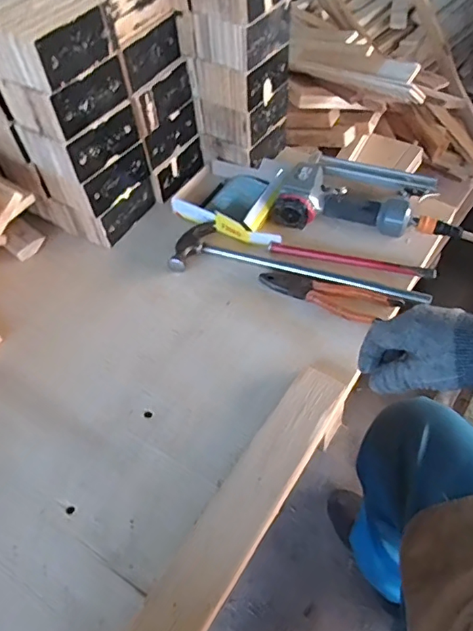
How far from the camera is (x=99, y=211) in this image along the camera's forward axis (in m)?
0.720

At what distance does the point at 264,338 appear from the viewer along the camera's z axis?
648mm

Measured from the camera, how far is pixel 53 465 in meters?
0.570

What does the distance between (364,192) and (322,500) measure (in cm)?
66.6

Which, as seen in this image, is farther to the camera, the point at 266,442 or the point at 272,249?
the point at 272,249

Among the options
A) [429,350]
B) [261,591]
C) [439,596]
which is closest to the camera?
[429,350]

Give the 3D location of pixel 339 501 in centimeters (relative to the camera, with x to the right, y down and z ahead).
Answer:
(22.4, 40.0, 106.4)

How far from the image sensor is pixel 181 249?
724 mm

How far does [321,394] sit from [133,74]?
0.481 meters

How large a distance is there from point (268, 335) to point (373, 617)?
68.2 cm

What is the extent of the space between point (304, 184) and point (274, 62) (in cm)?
18.8

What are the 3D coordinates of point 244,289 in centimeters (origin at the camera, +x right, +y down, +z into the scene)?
(1.4, -3.4, 69.3)

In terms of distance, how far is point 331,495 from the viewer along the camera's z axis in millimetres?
1080

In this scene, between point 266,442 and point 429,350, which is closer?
point 429,350

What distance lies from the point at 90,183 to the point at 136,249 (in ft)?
0.371

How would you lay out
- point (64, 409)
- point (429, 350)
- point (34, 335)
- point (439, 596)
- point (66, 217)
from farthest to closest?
point (66, 217) > point (34, 335) > point (64, 409) > point (439, 596) > point (429, 350)

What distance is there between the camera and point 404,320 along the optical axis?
46.8cm

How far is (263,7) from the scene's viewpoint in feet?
2.221

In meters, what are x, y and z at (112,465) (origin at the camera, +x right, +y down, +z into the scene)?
(-0.133, 0.164, 0.560)

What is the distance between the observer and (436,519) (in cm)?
55.8

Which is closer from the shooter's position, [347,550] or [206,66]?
[206,66]

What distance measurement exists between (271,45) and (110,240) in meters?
0.361

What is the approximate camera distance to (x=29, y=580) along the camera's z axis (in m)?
0.495
